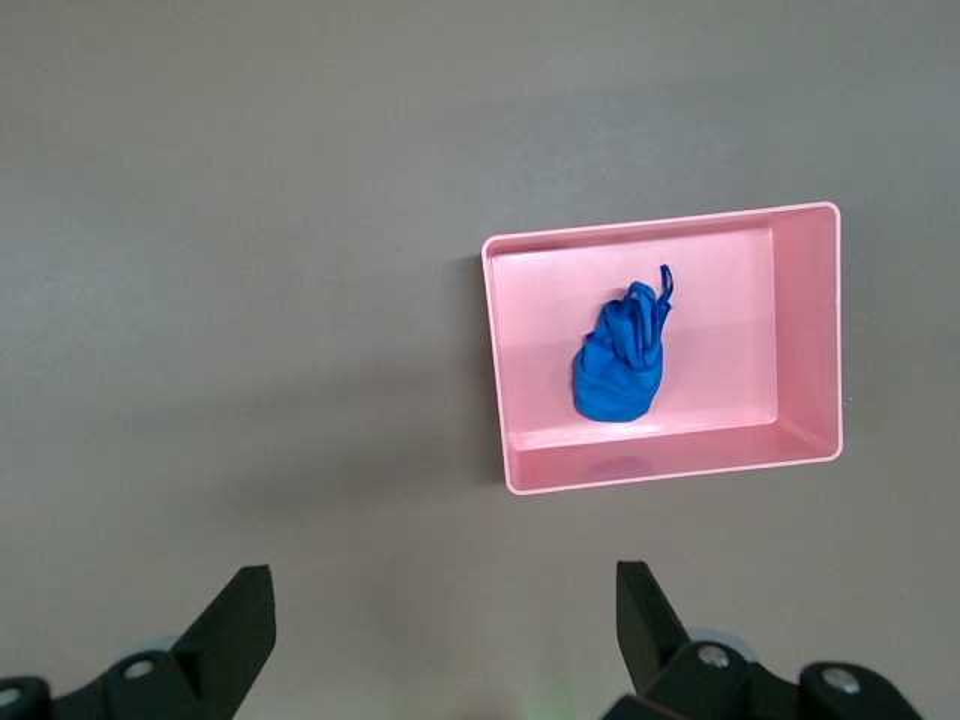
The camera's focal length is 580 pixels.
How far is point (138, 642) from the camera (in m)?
0.676
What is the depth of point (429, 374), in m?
0.630
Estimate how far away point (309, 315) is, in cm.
61.8
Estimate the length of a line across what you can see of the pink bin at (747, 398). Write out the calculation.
True span ≈ 33.4 cm
Opposite edges: (495, 366), (839, 330)
Span in the image = √((839 - 495)² + (366 - 330)²) = 346 px
